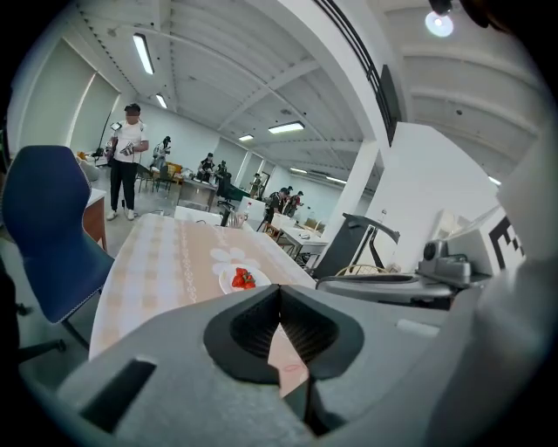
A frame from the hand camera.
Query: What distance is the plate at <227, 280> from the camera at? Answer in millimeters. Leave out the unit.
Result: 323
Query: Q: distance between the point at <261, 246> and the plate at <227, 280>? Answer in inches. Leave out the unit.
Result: 11.3
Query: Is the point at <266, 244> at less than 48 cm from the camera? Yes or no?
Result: no
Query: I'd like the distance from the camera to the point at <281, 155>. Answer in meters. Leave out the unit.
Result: 4.824
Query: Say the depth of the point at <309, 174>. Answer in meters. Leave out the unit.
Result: 5.068
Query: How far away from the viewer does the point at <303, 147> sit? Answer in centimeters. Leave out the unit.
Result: 360.0
